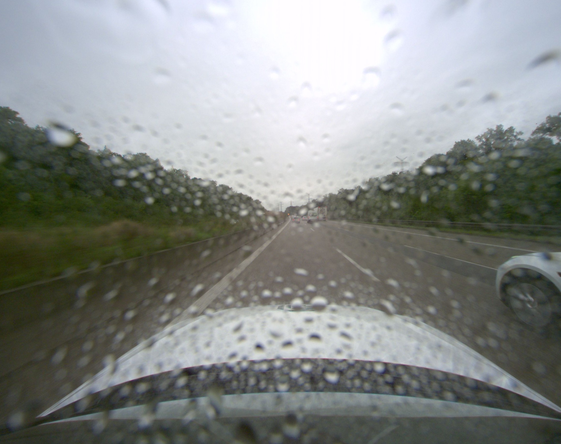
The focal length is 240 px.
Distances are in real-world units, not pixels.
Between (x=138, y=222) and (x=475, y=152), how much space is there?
9623cm

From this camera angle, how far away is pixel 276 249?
36.6 feet

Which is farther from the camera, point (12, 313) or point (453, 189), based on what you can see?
point (453, 189)

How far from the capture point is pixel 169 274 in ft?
17.9

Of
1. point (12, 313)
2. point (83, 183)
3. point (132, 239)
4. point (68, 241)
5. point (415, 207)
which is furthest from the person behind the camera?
point (83, 183)

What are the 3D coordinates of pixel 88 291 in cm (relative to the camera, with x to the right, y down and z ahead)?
(-269, 97, 354)

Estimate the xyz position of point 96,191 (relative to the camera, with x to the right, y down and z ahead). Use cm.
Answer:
(-3681, -607, 4962)

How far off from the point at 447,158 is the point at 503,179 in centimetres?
6975

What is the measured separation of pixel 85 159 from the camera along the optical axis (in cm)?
4787

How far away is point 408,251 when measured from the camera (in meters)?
9.33

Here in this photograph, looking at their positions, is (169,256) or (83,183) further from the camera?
(83,183)

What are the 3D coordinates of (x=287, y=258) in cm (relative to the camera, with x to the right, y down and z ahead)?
(30, 128, 861)

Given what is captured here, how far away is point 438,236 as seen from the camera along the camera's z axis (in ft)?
49.5

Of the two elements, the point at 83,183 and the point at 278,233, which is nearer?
the point at 278,233

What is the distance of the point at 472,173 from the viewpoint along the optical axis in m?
23.0

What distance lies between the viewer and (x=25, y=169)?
36298 millimetres

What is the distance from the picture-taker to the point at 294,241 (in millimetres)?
14266

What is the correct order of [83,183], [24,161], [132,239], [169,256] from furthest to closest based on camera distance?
[83,183] > [24,161] > [169,256] > [132,239]

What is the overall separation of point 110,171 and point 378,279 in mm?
65472

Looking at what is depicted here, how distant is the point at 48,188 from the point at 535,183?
5854cm

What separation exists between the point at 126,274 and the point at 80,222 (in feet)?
4.32

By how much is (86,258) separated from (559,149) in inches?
958

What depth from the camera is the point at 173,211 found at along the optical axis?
5969 cm
